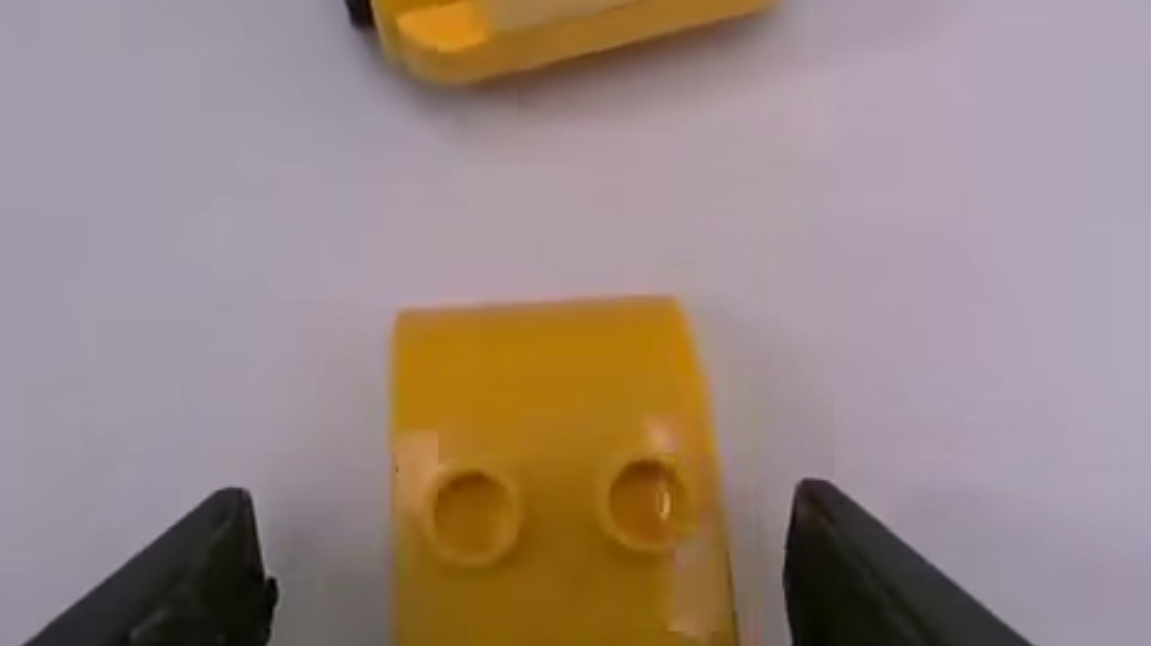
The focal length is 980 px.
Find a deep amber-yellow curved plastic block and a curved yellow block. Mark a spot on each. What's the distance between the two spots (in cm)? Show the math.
Deep amber-yellow curved plastic block: at (560, 568), depth ≈ 8.2 cm
Curved yellow block: at (560, 394), depth ≈ 8.9 cm
Gap across the image ≈ 1.3 cm
Depth gap = 8.9 − 8.2 = 0.7 cm
Total distance = √(gap across the image² + depth gap²) = √(1.3² + 0.7²) = 1.5 cm
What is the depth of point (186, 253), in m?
0.120
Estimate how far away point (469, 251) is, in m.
0.121
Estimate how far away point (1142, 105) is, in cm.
12.9
